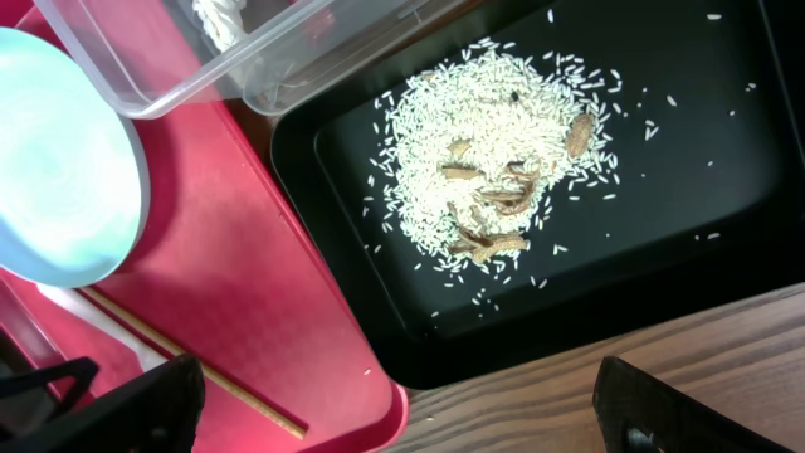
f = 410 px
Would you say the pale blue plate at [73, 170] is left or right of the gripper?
Left for the pale blue plate at [73, 170].
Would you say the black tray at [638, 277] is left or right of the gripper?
Right for the black tray at [638, 277].
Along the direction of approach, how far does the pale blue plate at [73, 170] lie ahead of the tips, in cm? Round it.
Roughly 22 centimeters ahead of the tips.
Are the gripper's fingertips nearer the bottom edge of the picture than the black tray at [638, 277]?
Yes.
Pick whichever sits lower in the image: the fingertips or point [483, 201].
In the image, the fingertips appear lower than point [483, 201].
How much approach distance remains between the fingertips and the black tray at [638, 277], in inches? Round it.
About 6 inches along the axis.
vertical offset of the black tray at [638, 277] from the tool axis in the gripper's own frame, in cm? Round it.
The gripper should go 6 centimeters down.
